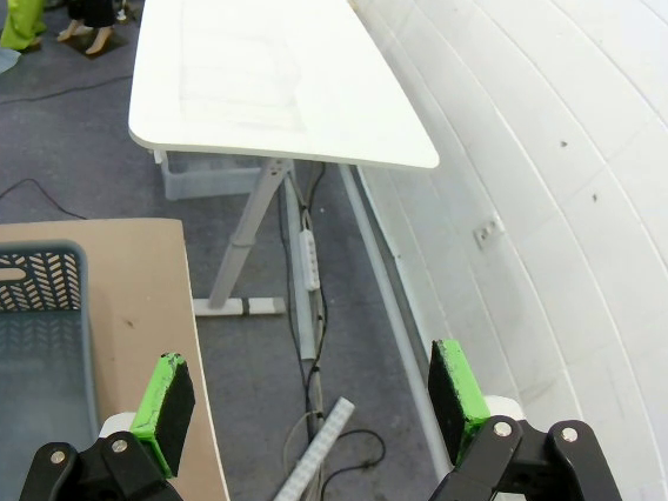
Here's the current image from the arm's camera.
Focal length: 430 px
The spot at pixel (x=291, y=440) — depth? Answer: 140.9 centimetres.
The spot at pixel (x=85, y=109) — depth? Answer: 184.6 centimetres.
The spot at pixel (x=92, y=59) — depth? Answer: 207.3 centimetres.
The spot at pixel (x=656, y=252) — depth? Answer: 76.6 centimetres.
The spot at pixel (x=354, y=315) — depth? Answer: 180.4 centimetres.
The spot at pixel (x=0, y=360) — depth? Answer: 34.0 centimetres.
